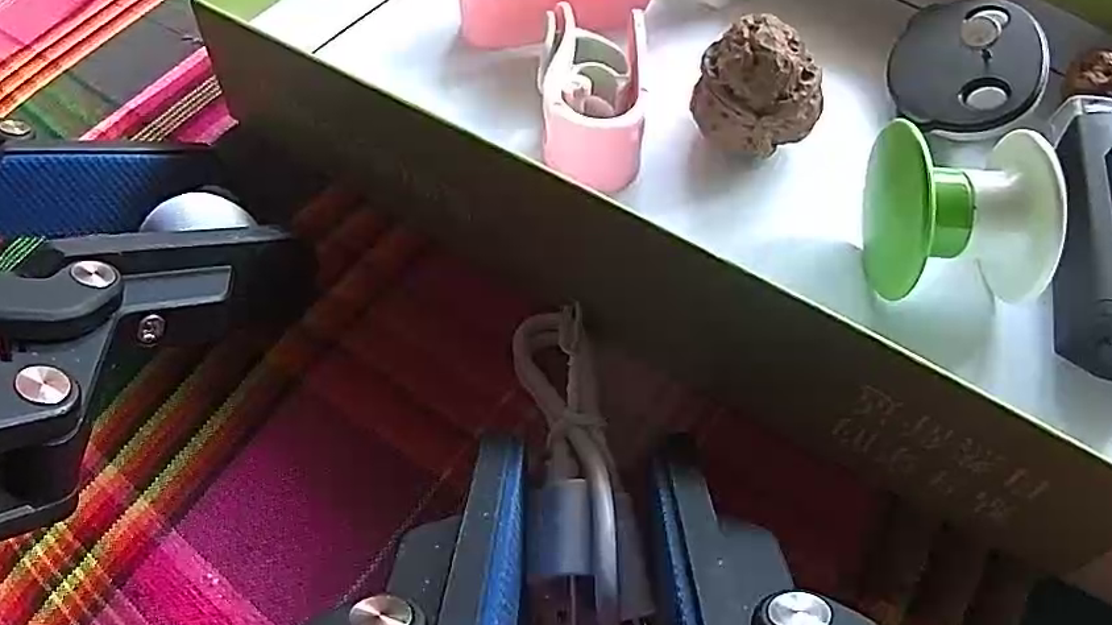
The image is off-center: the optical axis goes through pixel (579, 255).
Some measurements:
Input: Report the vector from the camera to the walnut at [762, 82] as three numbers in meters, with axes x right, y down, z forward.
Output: (0.036, -0.034, 0.153)
